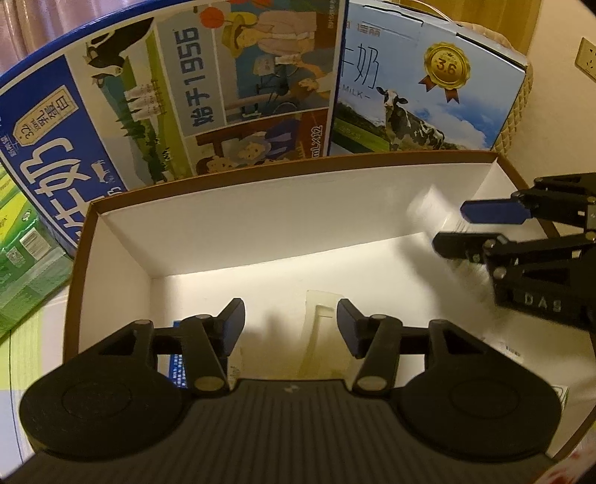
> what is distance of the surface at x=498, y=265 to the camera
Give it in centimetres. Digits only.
11.4
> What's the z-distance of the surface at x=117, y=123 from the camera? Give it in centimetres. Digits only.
15.1
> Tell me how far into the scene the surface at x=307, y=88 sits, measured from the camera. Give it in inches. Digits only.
7.5
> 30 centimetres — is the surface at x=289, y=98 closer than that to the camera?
Yes.
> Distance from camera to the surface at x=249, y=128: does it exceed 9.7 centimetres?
Yes.
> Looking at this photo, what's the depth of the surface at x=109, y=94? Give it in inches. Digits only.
5.2
